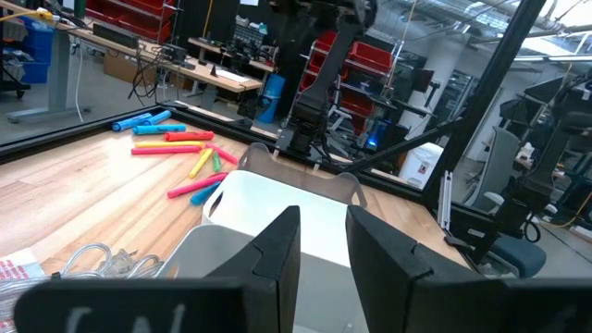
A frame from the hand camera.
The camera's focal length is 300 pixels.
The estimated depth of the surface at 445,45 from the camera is 462.0 cm.
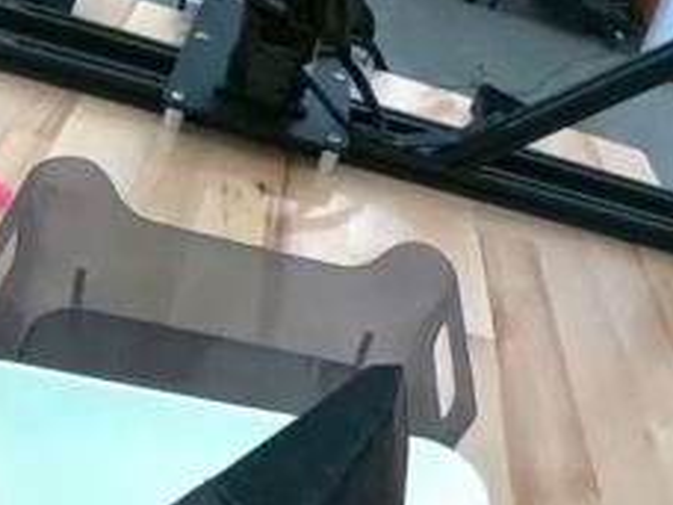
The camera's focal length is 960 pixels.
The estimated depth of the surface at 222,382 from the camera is 47.4 cm.
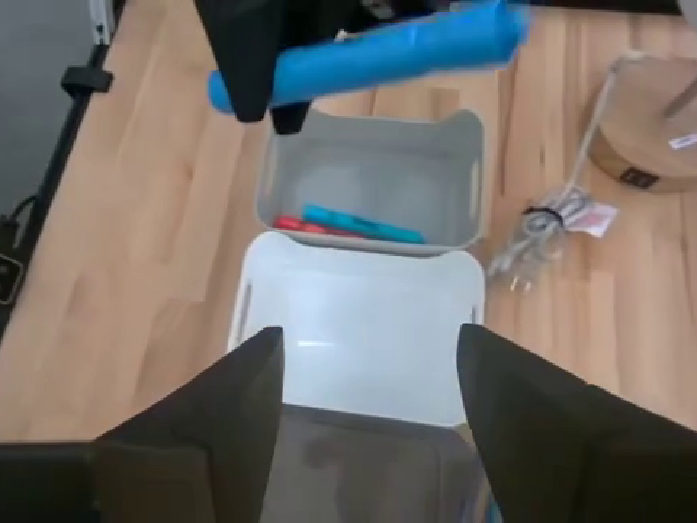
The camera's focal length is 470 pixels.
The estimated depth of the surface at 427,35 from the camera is 13.8 cm.
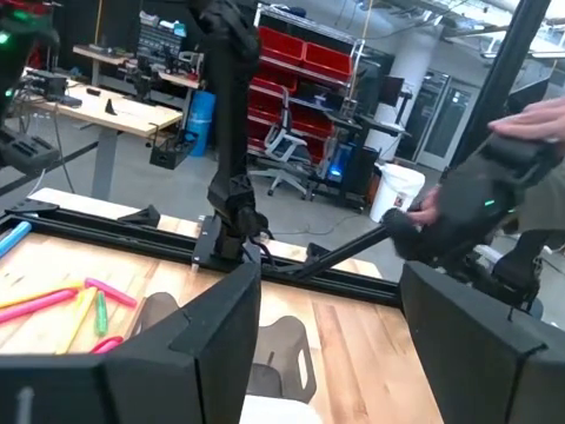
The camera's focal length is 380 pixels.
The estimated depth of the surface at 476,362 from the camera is 6.9 cm.
